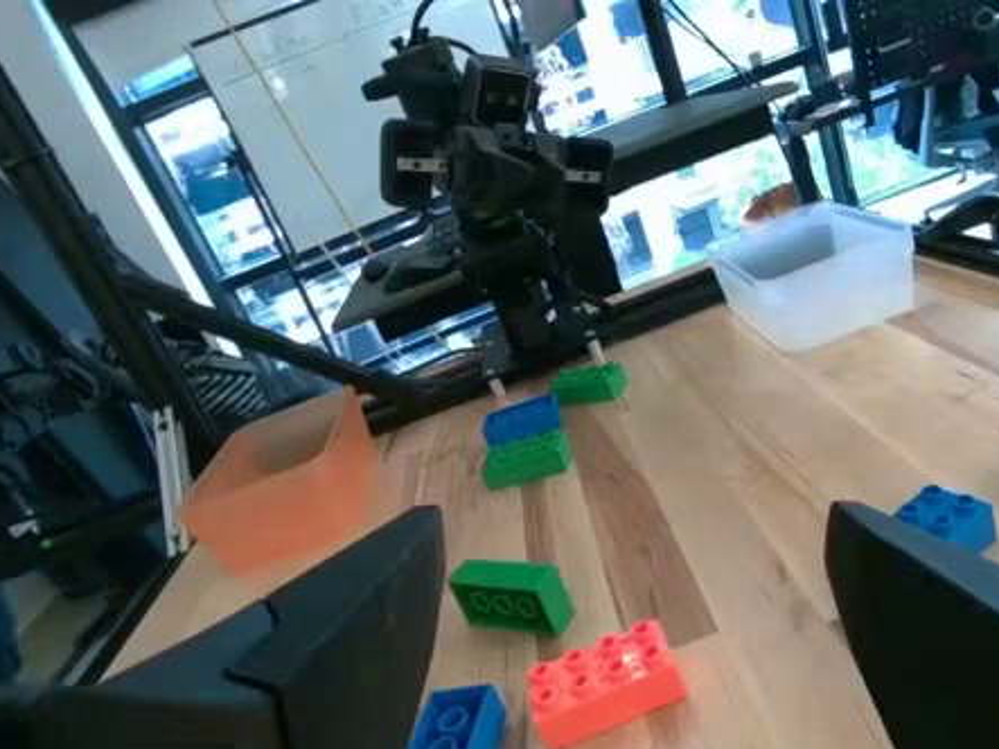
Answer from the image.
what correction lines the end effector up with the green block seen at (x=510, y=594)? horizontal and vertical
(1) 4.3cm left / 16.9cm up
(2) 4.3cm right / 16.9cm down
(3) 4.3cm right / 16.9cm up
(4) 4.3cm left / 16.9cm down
4

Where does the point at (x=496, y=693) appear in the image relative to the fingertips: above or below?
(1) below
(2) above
1

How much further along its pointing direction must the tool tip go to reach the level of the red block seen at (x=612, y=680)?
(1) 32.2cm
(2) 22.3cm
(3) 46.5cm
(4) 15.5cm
4

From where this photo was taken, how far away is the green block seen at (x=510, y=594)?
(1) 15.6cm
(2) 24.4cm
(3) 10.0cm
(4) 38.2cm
4

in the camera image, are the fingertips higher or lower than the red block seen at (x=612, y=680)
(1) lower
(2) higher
2

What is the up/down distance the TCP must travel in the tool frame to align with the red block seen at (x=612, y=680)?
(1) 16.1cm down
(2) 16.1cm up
1

